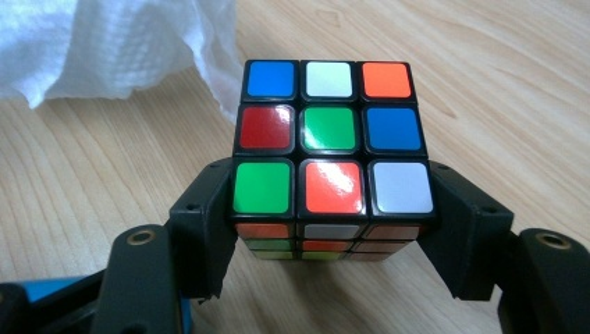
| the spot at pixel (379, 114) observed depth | 0.08 metres |
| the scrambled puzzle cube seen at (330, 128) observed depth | 0.08 metres |
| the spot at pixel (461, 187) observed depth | 0.07 metres |
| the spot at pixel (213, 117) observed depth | 0.16 metres |
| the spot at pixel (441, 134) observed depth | 0.16 metres |
